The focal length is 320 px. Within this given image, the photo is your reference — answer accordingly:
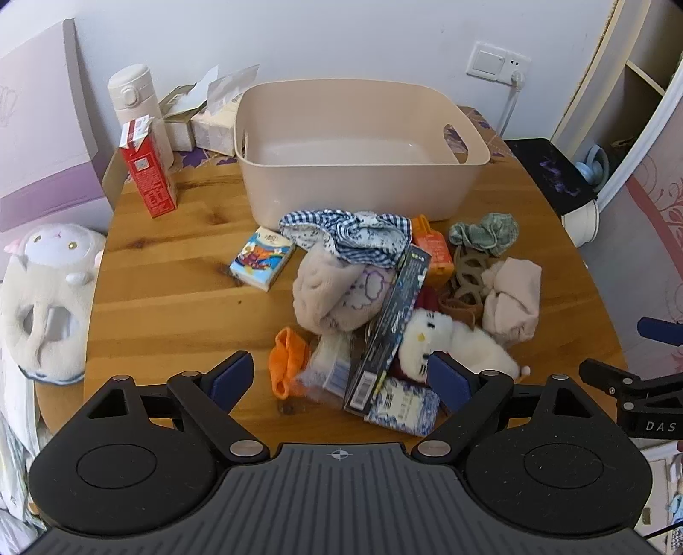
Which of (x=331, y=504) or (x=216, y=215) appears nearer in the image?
(x=331, y=504)

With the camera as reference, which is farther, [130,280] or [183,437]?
[130,280]

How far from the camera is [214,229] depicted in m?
0.406

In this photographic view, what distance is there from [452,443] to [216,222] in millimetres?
425

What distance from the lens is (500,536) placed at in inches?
1.37

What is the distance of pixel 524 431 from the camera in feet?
0.201

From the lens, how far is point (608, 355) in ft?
1.300

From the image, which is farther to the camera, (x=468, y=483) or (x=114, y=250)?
(x=114, y=250)

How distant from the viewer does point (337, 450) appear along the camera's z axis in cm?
6.2

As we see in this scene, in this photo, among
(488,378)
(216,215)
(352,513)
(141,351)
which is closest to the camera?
(352,513)

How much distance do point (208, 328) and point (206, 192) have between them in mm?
225

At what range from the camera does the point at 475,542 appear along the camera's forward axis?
0.035 meters

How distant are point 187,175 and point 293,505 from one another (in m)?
0.522

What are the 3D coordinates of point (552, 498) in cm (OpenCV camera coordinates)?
(3.9, 3.9, 3.9)

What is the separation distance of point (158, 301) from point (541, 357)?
51.3cm

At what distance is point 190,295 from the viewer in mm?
351

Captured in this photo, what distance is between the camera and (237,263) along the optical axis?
1.221 ft

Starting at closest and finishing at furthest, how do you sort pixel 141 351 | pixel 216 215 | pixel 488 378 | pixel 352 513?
1. pixel 352 513
2. pixel 488 378
3. pixel 141 351
4. pixel 216 215

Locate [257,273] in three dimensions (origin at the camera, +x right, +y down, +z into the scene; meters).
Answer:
(-0.103, -0.018, 0.368)

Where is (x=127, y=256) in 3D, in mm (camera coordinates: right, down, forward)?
(-299, -43, 361)

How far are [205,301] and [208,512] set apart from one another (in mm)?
341

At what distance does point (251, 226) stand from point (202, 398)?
1.206 ft

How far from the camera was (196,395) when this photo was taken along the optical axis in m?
0.082
